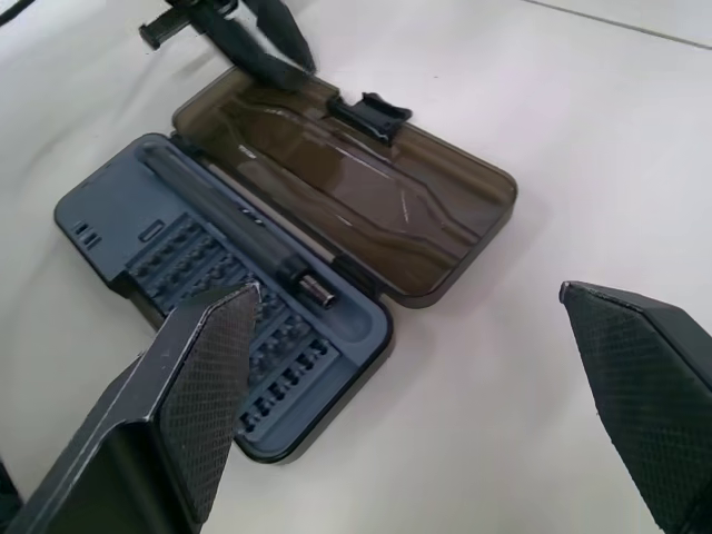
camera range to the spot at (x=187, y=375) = 65mm
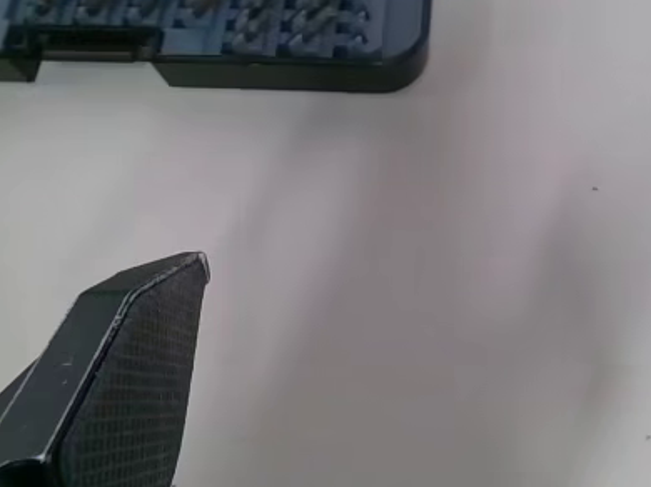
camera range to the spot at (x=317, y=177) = 188mm
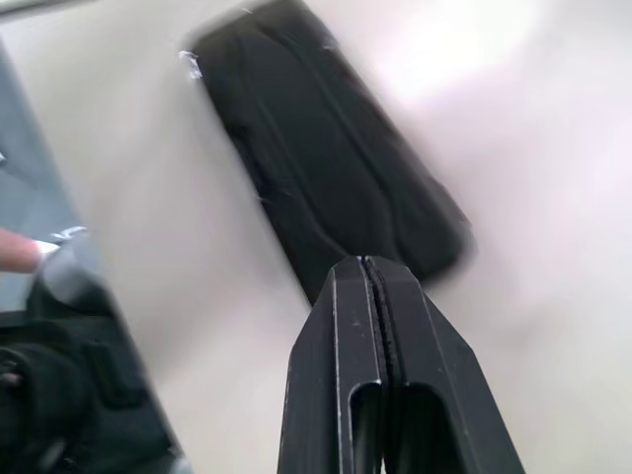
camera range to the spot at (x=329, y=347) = 63mm
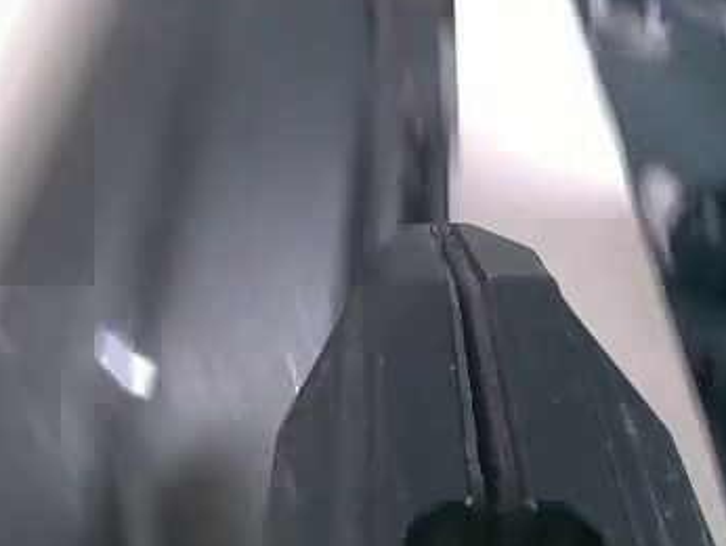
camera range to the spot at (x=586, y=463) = 62mm
